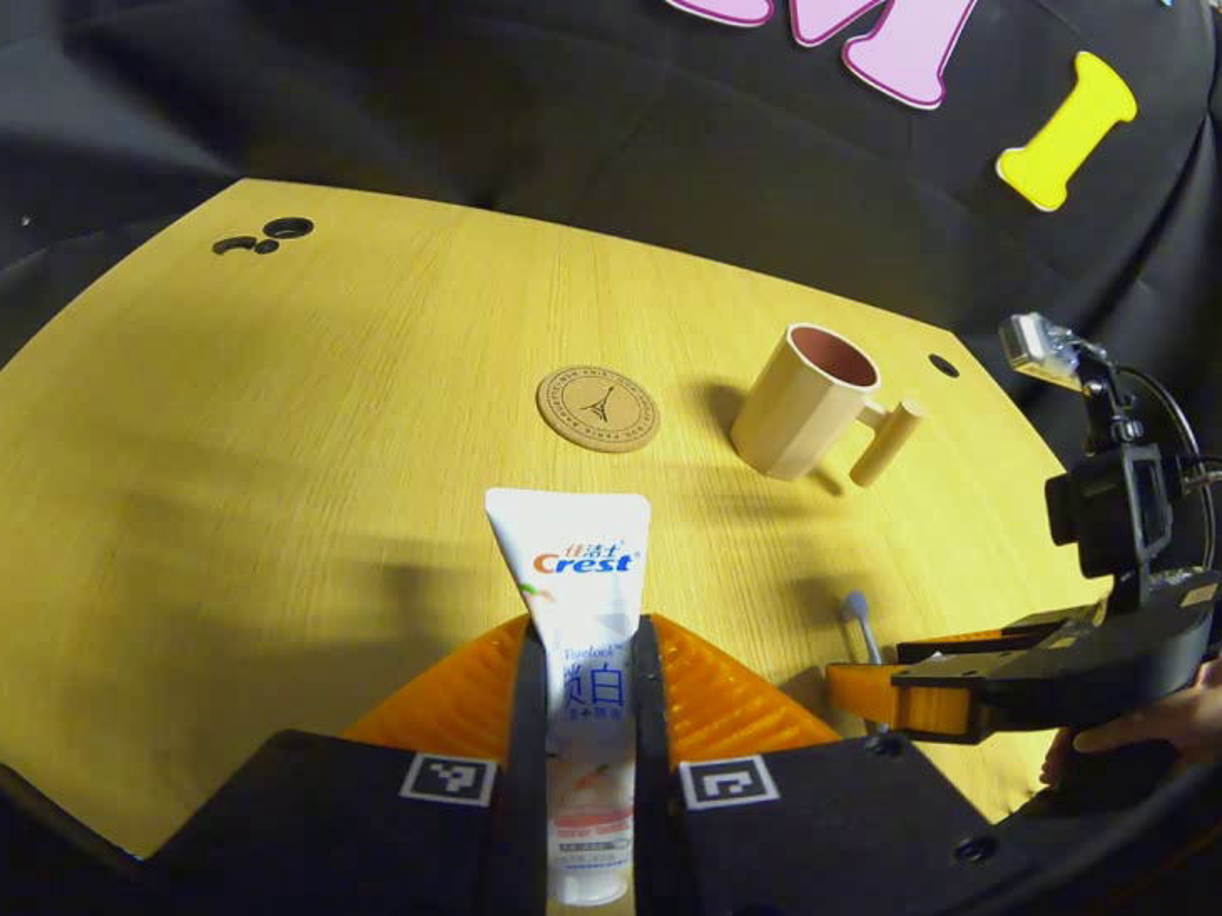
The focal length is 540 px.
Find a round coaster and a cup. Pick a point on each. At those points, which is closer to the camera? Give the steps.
Round coaster: at (594, 405), depth ≈ 39.4 cm
Cup: at (818, 385), depth ≈ 33.2 cm
Comparison: 33.2 < 39.4
Answer: cup
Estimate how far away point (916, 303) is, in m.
0.708
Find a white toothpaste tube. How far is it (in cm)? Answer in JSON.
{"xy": [572, 539], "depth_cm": 12.1}
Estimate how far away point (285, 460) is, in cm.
27.4
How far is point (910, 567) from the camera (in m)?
0.350
